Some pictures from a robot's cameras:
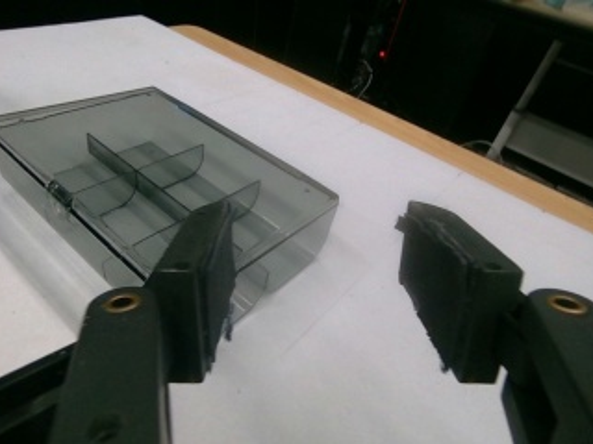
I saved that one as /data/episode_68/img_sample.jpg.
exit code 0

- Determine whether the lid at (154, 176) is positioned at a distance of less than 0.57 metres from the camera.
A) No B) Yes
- B)
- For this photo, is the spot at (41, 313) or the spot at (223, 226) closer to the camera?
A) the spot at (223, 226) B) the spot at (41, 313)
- A)
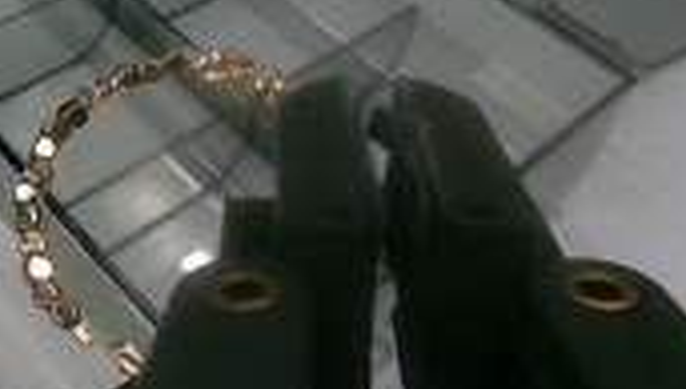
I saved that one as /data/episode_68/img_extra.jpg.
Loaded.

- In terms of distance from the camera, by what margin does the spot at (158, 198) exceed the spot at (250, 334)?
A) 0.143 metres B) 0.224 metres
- A)
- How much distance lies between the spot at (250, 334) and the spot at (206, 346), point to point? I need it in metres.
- 0.004 metres
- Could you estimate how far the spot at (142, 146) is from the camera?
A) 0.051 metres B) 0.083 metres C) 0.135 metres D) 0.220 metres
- D)
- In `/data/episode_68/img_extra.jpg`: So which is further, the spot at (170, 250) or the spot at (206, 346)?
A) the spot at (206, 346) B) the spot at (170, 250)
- B)
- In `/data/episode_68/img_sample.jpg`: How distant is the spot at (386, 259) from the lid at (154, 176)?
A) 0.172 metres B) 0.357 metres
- A)
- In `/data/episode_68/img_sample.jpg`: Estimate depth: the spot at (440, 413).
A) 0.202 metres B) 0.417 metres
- A)
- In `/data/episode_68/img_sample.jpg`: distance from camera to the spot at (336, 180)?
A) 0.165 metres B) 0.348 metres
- B)
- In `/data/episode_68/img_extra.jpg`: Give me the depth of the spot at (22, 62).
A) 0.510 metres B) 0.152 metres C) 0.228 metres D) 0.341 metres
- C)
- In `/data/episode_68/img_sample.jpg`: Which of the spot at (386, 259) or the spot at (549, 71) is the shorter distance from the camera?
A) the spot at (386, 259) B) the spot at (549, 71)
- A)
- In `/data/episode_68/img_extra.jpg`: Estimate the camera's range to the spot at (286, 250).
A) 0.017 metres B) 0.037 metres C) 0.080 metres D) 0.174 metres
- C)
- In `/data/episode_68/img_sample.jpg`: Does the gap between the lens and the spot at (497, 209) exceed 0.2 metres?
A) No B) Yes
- B)
